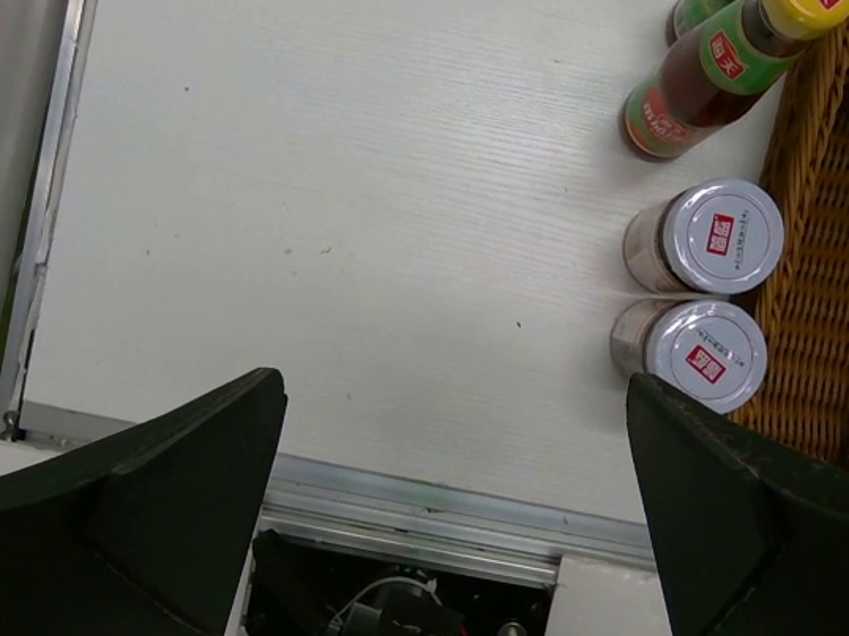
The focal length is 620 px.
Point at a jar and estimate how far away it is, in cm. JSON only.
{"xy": [704, 346], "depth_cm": 32.3}
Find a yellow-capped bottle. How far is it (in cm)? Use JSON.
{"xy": [715, 73], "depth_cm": 28.0}
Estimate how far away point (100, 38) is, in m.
0.400
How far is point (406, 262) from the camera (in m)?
0.410
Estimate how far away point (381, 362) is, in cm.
41.2
